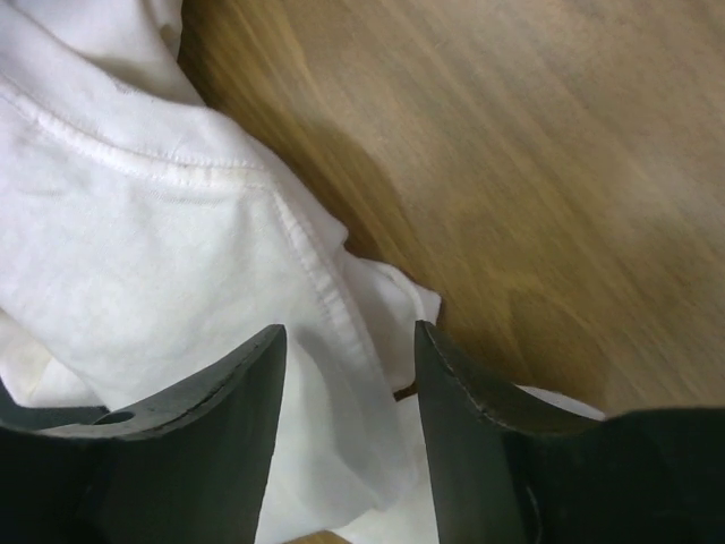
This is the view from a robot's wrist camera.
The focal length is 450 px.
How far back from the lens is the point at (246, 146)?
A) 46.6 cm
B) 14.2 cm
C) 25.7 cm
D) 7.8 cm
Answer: B)
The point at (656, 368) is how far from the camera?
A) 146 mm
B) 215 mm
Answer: A)
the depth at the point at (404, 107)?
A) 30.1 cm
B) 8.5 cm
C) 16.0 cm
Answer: C)
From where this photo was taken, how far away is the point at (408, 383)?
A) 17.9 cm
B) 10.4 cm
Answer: A)
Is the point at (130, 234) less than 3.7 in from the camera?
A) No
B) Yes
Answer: A)
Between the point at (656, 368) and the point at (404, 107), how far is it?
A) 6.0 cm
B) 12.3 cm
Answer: B)
